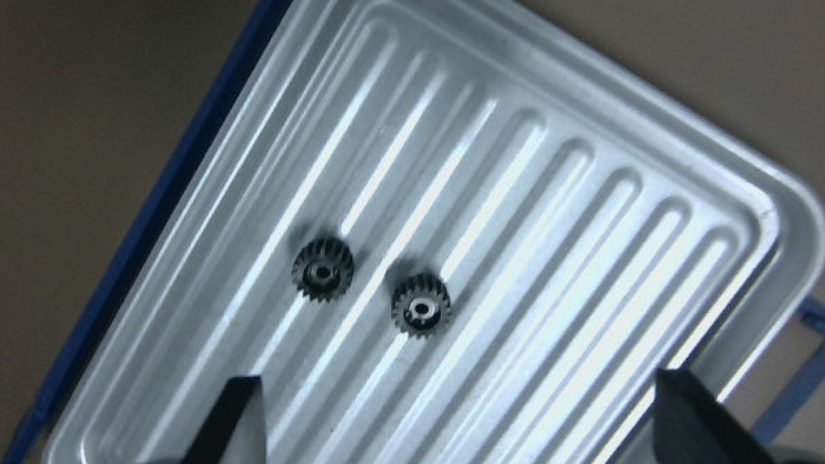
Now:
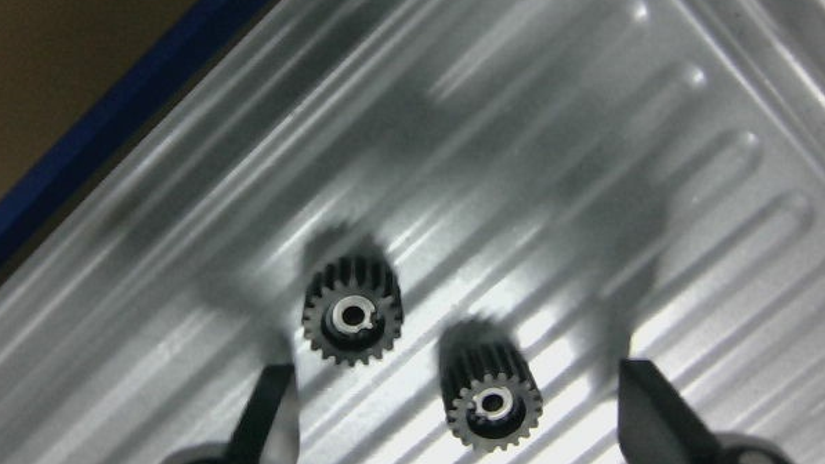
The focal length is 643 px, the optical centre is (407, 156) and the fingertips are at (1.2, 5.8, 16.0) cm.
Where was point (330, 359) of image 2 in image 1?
[315, 299]
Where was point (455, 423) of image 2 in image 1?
[396, 319]
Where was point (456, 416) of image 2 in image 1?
[397, 314]
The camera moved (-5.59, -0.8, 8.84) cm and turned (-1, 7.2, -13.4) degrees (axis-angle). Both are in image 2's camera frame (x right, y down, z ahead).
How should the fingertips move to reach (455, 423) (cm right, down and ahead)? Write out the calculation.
Match in image 1: (396, 319)
Lens distortion: small
Corrected for the turn = (396, 319) rotated by (1, -7.2, 13.4) degrees = (279, 293)
Shift in x = 279 − 455 = -176 px
Pixels from centre = 279 − 407 = -128 px
Depth = (focal length × move right − pixels from centre × move ahead) ÷ shift = (643 × (-5.59) − (-128) × 8.84) ÷ (-176) = (-3594.37 − (-1131.52)) ÷ (-176) = -2462.85 ÷ (-176) = 14.0 cm
Right of the camera = (x − centre x) × depth ÷ focal length = (455 − 407) × 14.0 ÷ 643 = 1.0 cm
Down from the camera = (y − centre y) × depth ÷ focal length = (423 − 156) × 14.0 ÷ 643 = 5.8 cm
From the fingertips = (right, down, depth) − fingertips = (1.0, 5.8, 14.0) − (1.2, 5.8, 16.0) = (-0.2, 0.0, -2.0) cm
Is that point where the fingertips would close? yes
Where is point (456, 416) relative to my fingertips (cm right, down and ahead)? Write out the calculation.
Match in image 1: (397, 314)
Lens distortion: small
Corrected for the turn = (397, 314) rotated by (1, -7.2, 13.4) degrees = (281, 288)
Shift in x = 281 − 456 = -175 px
Pixels from centre = 281 − 407 = -126 px
Depth = (focal length × move right − pixels from centre × move ahead) ÷ shift = (643 × (-5.59) − (-126) × 8.84) ÷ (-175) = (-3594.37 − (-1113.84)) ÷ (-175) = -2480.53 ÷ (-175) = 14.2 cm
Right of the camera = (x − centre x) × depth ÷ focal length = (456 − 407) × 14.2 ÷ 643 = 1.1 cm
Down from the camera = (y − centre y) × depth ÷ focal length = (416 − 156) × 14.2 ÷ 643 = 5.7 cm
From the fingertips = (right, down, depth) − fingertips = (1.1, 5.7, 14.2) − (1.2, 5.8, 16.0) = (-0.1, -0.1, -1.8) cm
Is that point where the fingertips would close? yes
